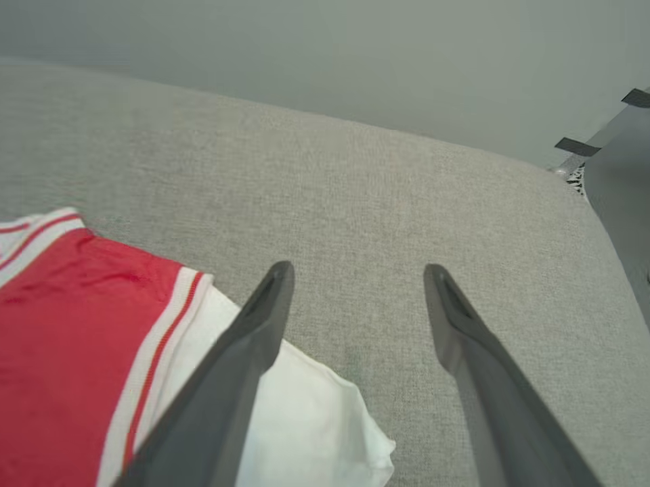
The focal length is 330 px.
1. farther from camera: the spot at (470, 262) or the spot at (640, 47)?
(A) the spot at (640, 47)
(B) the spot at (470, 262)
A
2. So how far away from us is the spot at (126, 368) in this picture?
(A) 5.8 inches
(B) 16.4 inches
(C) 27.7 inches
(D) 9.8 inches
A
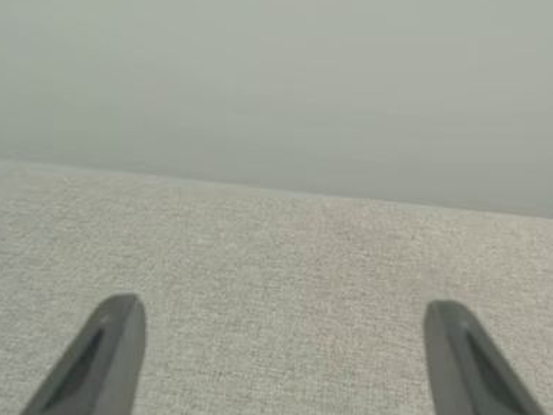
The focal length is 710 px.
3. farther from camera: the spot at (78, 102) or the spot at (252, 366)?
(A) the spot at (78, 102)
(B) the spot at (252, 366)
A
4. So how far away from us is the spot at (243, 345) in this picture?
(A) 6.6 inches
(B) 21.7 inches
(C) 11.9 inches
C
